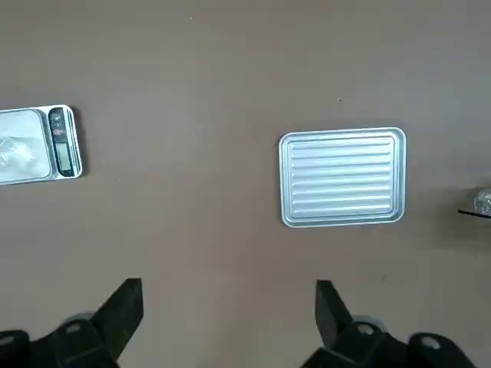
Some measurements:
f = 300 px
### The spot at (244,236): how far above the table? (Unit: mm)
0 mm

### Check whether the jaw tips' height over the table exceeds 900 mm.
No

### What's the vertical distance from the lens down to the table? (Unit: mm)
621 mm

